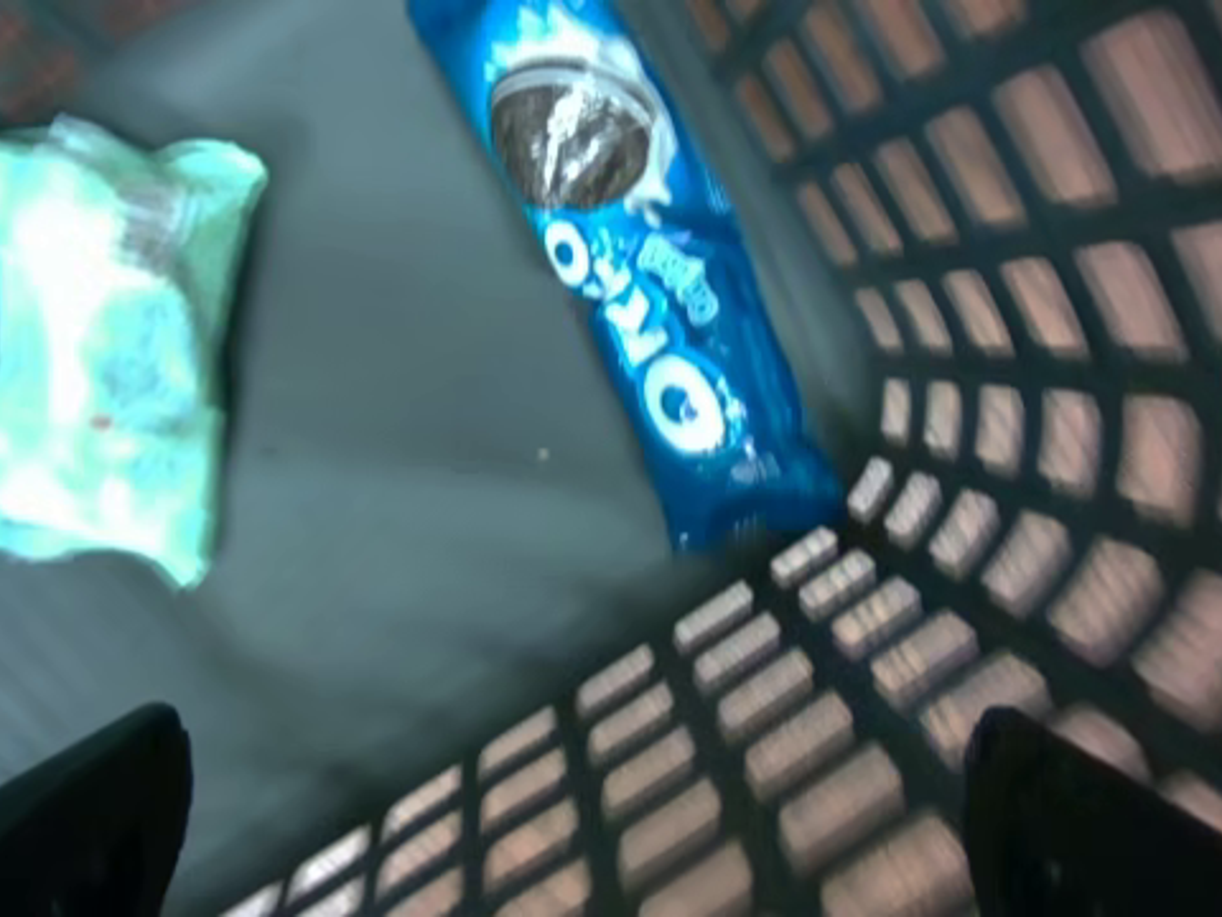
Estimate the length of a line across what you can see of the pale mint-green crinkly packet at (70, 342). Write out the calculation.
True size: about 12.5 cm
Edge pixels: (39, 559), (101, 130)
Size in pixels = sqrt((101 - 39)^2 + (559 - 130)^2) = 433 px
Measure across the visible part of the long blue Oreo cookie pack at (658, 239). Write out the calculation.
True size: about 5.3 cm
Edge pixels: (566, 286), (730, 204)
Size in pixels = sqrt((730 - 566)^2 + (286 - 204)^2) = 183 px
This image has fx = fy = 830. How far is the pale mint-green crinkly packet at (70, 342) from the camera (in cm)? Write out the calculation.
Distance = focal length * true size / size in pixels = 830 * 12.5 / 433 = 24.0 cm
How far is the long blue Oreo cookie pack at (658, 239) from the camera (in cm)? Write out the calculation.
Distance = focal length * true size / size in pixels = 830 * 5.3 / 183 = 24.0 cm
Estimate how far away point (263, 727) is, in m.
0.280
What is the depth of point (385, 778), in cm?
28.2
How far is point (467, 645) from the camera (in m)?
0.278
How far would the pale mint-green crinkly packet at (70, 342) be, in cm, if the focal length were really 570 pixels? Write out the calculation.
Distance = focal length * true size / size in pixels = 570 * 12.5 / 433 = 16.5 cm
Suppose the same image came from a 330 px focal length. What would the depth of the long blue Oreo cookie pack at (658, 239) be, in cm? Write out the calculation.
Distance = focal length * true size / size in pixels = 330 * 5.3 / 183 = 9.6 cm
